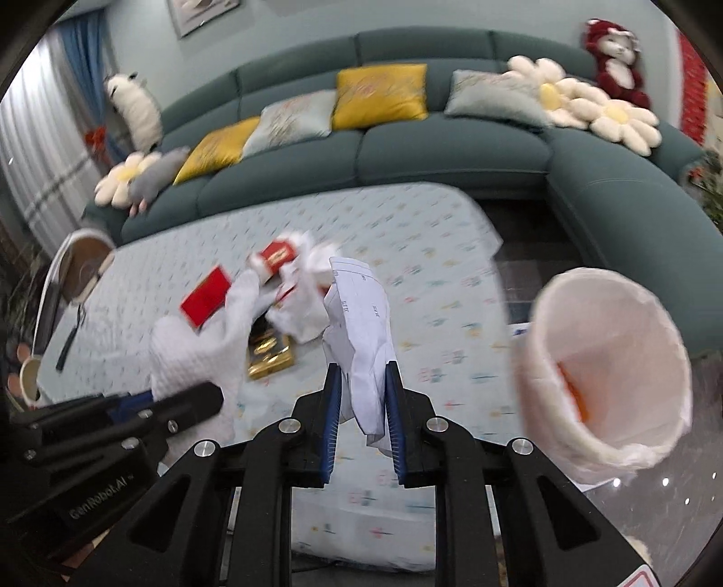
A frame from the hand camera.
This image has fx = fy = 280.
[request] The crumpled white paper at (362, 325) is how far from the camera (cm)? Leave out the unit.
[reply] 12.5
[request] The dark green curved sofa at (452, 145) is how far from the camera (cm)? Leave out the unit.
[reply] 79.3
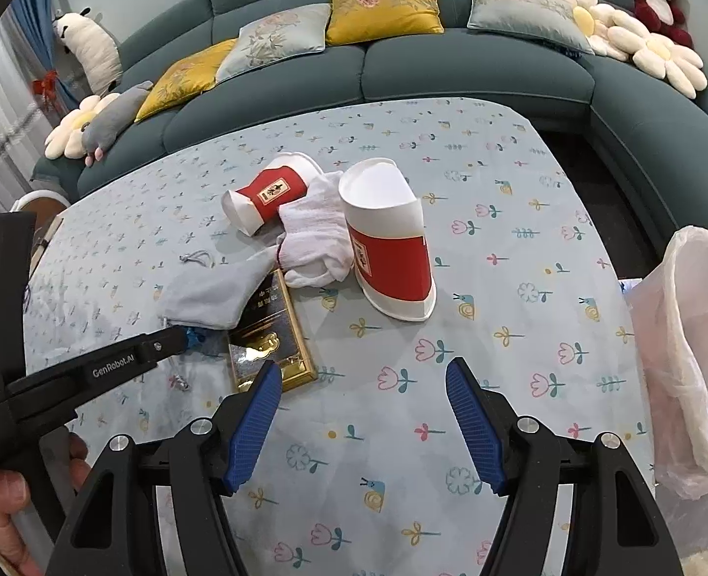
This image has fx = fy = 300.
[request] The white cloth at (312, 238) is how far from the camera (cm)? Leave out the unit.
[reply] 23.3
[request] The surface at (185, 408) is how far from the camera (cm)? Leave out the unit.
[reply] 19.6
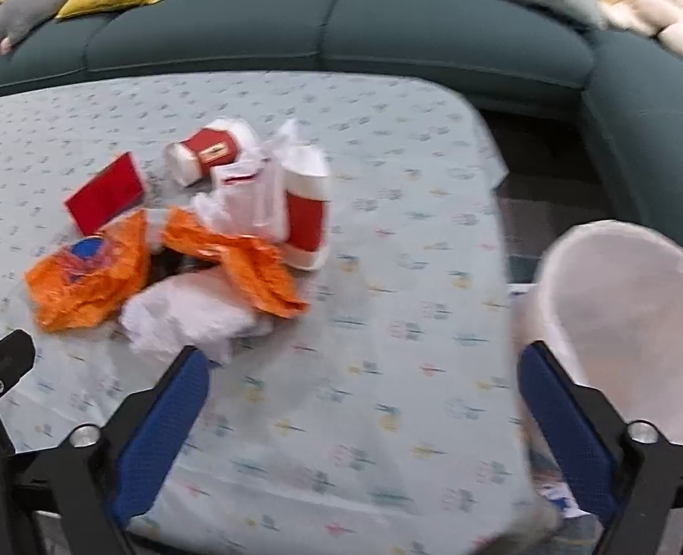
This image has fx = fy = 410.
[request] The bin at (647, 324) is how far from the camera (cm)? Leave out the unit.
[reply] 38.0
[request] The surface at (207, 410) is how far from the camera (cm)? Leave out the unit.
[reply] 27.7
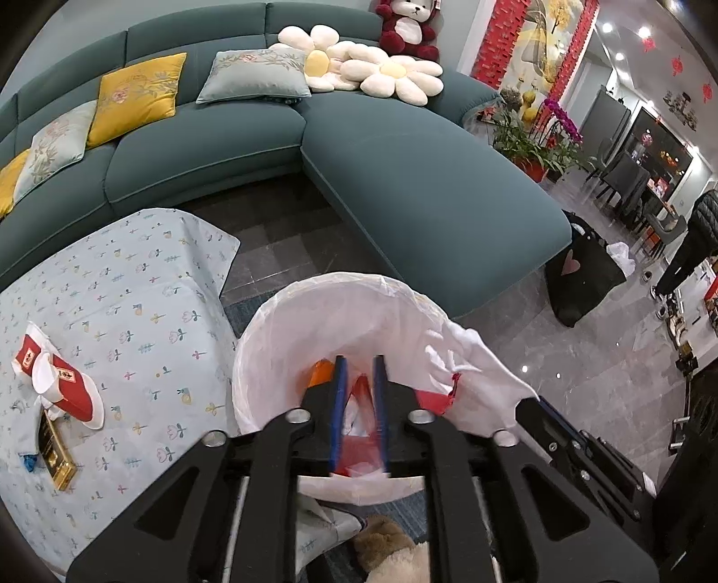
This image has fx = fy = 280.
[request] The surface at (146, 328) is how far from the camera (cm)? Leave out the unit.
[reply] 25.5
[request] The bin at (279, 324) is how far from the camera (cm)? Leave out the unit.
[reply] 30.1
